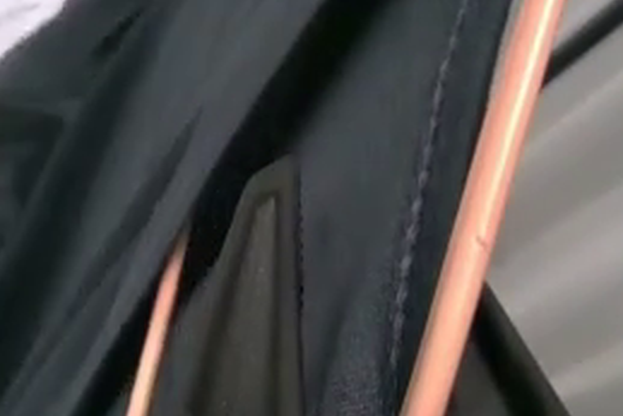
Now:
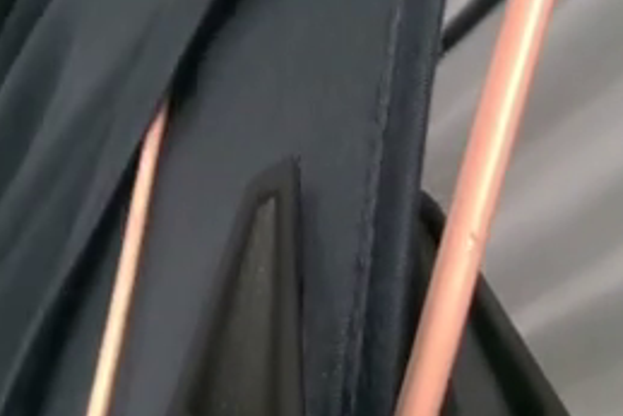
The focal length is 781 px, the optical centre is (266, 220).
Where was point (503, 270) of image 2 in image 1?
[546, 332]
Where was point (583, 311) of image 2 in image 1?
out of view
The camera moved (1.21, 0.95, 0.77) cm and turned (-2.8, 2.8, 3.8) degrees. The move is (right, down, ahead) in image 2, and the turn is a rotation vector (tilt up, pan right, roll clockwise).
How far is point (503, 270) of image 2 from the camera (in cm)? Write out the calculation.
Same point in image 1: (546, 332)
Lens distortion: small
With the camera's turn undone = (546, 332) rotated by (2.8, -2.8, -3.8) degrees = (508, 275)
Parallax in x = 508 - 503 = 5 px, too small to triangulate
Estimated depth ≈ 143.1 cm
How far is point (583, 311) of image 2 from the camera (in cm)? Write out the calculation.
Same point in image 1: out of view, so can't triangulate
Estimated depth ≈ 128.3 cm
